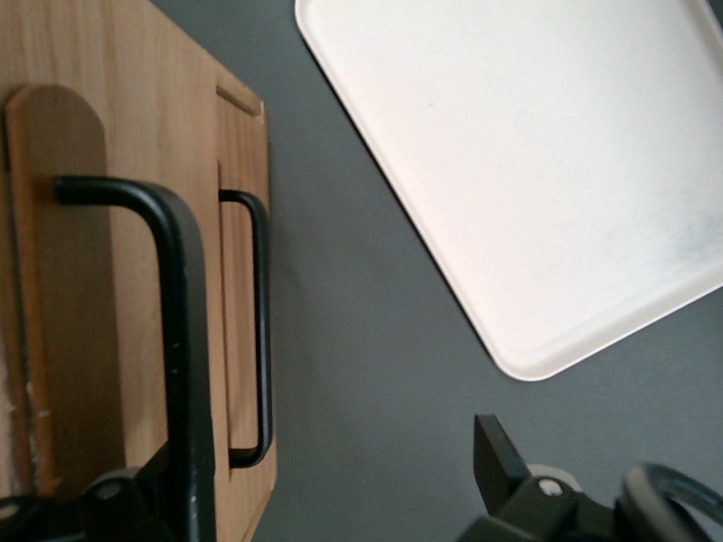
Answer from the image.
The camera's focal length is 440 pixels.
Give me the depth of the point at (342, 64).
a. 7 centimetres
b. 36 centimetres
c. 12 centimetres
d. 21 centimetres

b

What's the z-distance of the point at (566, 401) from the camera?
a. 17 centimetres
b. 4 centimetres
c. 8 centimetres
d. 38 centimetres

d

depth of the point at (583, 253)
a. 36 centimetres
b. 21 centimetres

a

